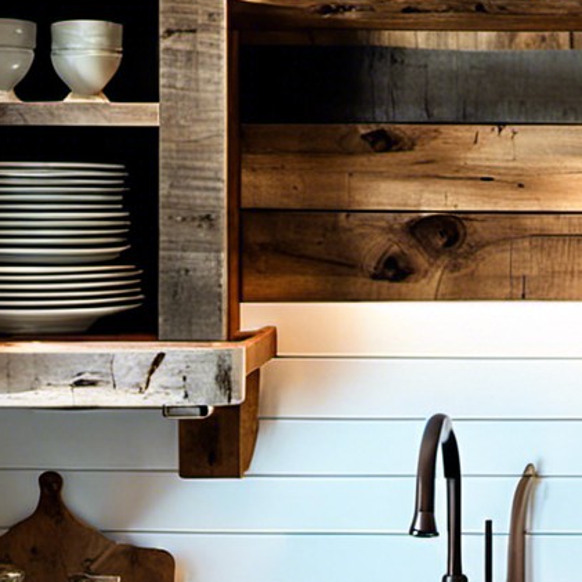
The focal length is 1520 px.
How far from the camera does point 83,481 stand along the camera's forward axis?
2524 millimetres

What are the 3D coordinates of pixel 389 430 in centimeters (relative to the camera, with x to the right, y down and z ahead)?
(16, 23, 250)

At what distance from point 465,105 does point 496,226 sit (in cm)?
20

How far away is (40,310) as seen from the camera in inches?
87.9

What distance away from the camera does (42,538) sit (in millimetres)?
2510

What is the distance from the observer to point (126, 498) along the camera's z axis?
252cm

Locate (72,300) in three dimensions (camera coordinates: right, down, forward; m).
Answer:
(-0.32, 0.01, 2.25)

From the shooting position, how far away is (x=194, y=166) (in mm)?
2202

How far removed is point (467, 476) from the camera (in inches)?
97.9

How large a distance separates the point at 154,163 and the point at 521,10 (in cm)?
67

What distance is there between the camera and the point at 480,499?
2.49 metres

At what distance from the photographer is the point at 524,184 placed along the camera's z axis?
2.46 meters

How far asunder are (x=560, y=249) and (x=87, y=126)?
0.78 m

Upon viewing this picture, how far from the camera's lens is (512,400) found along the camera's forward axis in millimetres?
2481

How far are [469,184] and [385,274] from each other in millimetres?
202

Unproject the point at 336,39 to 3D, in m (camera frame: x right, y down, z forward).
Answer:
(0.07, -0.41, 2.45)

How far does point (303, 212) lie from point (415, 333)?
0.89 feet

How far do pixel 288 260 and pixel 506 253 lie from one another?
0.36 meters
